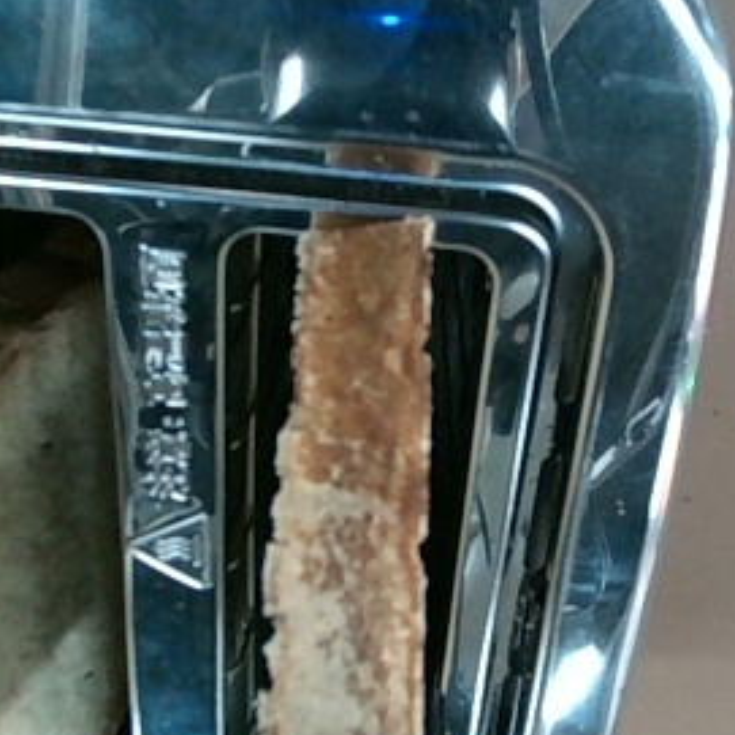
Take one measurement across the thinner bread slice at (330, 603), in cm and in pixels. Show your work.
Real size ≈ 1.9 cm
Edge pixels: (263, 602), (423, 605)
Size in pixels = √((423 - 263)² + (605 - 602)²) = 160 px
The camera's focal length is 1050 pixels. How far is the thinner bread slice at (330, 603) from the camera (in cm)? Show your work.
Distance = focal length × real size / size in pixels = 1050 × 1.9 / 160 = 12.5 cm
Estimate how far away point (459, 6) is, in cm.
12.0
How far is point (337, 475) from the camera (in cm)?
12.6
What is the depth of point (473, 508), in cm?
15.8
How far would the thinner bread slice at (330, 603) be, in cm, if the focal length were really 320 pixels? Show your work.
Distance = focal length × real size / size in pixels = 320 × 1.9 / 160 = 3.8 cm
